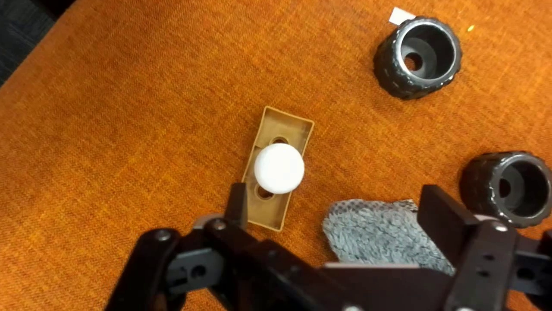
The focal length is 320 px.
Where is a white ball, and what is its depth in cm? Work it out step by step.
Pixel: (278, 162)
Edges: (254, 168), (304, 168)
Size in the image = 304 - 254 = 50 px
Actual size ≈ 3.5 cm
Distance = focal length × actual size / size in the image = 320 × 3.5 / 50 = 22.4 cm
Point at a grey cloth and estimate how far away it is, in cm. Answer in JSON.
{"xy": [376, 236], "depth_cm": 22.5}
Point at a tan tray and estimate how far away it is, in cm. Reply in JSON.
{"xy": [284, 128], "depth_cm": 25.8}
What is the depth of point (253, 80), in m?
0.261
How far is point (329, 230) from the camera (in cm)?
23.7
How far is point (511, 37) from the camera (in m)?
0.281
